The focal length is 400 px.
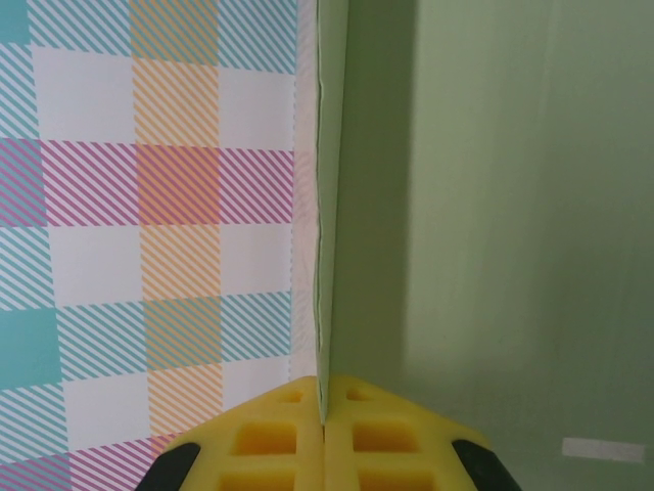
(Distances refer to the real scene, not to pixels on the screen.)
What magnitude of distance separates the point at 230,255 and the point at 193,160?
11.7cm

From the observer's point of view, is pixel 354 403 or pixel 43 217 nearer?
pixel 354 403

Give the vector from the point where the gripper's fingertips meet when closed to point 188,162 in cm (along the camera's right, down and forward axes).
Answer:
(-14.9, -13.0, 35.4)

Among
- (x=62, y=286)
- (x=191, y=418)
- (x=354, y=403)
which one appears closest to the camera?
(x=354, y=403)

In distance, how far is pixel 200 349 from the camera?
0.490 m

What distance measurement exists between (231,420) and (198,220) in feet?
1.357

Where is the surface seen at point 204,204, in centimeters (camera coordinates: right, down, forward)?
(-13.4, -4.9, 46.1)

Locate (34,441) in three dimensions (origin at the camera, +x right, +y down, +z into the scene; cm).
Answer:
(-32.3, 21.9, 44.7)

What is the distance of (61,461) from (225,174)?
0.383m

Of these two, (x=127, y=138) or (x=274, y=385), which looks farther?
(x=274, y=385)

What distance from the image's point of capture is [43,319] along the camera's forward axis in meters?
0.428

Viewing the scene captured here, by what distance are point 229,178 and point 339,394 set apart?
1.354 ft

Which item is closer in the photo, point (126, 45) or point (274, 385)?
point (126, 45)

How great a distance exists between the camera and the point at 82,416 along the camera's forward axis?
458 millimetres

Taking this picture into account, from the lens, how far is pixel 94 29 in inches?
15.61

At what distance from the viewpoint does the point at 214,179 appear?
459mm

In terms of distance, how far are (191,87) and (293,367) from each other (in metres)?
0.336

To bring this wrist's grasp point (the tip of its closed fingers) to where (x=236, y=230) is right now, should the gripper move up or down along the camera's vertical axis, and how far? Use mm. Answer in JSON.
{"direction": "up", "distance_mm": 54}

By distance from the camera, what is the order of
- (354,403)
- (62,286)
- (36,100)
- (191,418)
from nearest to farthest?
(354,403), (36,100), (62,286), (191,418)

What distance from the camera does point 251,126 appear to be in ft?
1.515

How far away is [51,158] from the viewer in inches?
15.91

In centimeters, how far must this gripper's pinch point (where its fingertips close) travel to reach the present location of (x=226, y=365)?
44.3

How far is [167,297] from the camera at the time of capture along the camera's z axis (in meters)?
0.466

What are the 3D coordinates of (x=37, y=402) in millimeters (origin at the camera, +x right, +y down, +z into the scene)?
(-315, 173, 440)

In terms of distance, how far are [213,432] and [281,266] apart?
439mm

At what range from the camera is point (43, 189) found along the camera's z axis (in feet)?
1.334

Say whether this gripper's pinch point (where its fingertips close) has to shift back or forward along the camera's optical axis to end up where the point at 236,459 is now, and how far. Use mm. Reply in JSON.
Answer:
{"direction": "back", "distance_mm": 34}
